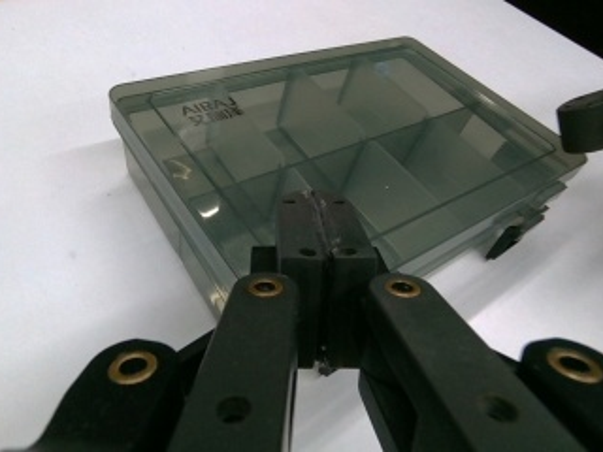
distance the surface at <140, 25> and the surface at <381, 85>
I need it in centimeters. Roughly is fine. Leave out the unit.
19

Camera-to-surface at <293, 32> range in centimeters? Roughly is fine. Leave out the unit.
34

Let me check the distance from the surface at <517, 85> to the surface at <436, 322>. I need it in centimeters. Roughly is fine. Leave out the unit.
38

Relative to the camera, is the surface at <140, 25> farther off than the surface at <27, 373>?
yes

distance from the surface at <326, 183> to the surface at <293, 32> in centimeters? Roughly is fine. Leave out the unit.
19

